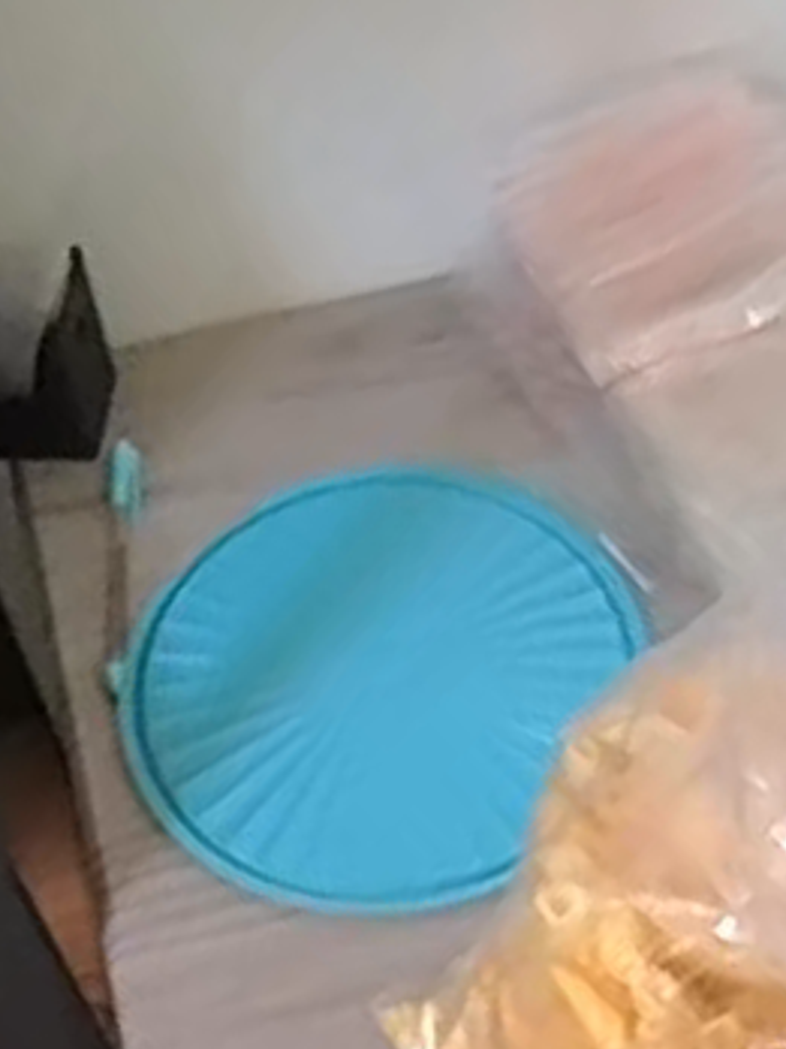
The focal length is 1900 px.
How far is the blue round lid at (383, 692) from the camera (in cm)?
75.9
